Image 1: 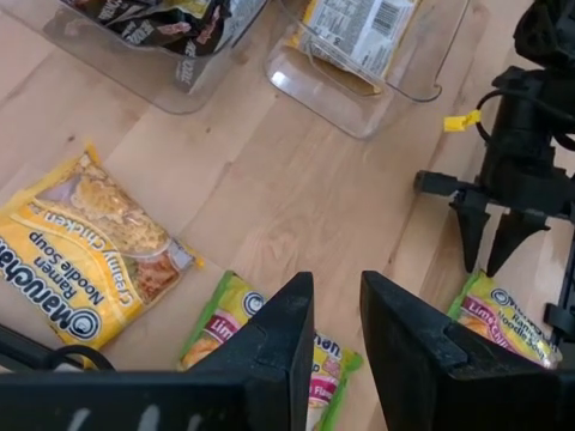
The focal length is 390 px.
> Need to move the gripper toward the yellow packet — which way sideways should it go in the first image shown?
left
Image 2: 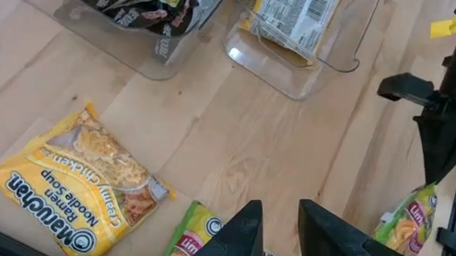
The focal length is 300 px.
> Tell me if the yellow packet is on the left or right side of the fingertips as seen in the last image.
left
